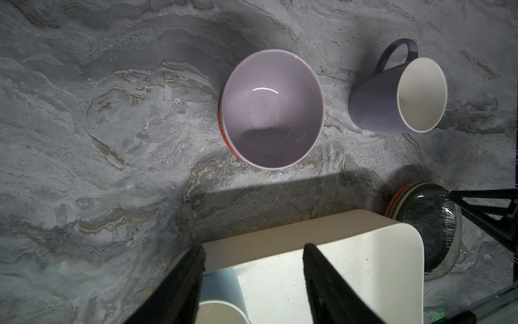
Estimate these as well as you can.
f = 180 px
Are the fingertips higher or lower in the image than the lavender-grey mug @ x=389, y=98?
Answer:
In the image, the fingertips appear lower than the lavender-grey mug @ x=389, y=98.
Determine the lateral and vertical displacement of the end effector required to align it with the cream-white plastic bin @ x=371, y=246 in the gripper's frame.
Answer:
To center the cream-white plastic bin @ x=371, y=246 on the tool axis, the gripper moves 21.4 centimeters right and 20.4 centimeters down.
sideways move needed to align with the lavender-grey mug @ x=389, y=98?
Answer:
The left/right displacement of the lavender-grey mug @ x=389, y=98 relative to the tool tip is 17.4 centimeters right.
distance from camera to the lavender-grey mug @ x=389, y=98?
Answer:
The camera's distance to the lavender-grey mug @ x=389, y=98 comes out to 22.9 centimeters.
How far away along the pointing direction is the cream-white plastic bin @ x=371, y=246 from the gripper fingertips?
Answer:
The approach depth from the fingertips to the cream-white plastic bin @ x=371, y=246 is about 15.7 centimeters.
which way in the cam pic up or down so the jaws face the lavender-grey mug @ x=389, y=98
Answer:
To be aimed dead at the lavender-grey mug @ x=389, y=98, I should move in my camera view up.
